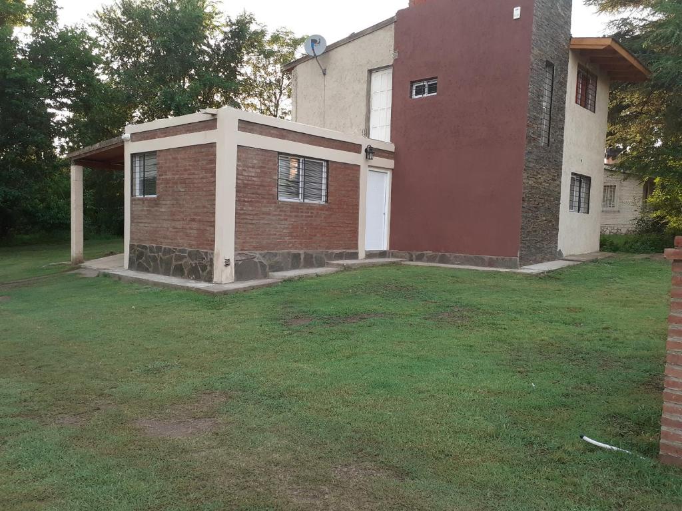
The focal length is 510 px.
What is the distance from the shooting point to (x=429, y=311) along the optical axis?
7.42 m

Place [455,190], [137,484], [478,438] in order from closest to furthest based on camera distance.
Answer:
[137,484] → [478,438] → [455,190]

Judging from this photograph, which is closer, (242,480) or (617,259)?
(242,480)

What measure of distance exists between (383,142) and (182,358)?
9.61 meters

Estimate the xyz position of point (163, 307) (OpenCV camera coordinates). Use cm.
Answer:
(-282, 83, 817)

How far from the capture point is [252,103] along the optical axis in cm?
3122

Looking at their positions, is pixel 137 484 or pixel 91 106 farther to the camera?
pixel 91 106

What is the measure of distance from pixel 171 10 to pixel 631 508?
27614mm

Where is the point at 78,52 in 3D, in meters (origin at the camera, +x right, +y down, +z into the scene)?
(-11.04, -8.55, 21.58)

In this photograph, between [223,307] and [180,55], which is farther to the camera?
[180,55]

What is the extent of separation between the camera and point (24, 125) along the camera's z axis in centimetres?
2014

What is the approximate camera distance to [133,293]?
30.9 ft

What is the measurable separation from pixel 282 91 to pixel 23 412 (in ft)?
98.6

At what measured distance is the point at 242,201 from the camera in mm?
10109

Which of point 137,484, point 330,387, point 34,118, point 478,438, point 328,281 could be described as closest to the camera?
point 137,484

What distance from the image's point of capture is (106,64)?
2619 centimetres

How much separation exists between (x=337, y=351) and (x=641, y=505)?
3312 mm

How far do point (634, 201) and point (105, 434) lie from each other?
2788 cm

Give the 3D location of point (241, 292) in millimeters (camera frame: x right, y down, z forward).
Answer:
(-1789, 664, 9227)

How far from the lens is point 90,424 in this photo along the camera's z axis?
3.67m

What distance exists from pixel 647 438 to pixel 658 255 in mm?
14151

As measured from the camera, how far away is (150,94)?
25.1 meters

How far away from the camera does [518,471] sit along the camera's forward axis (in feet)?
9.54
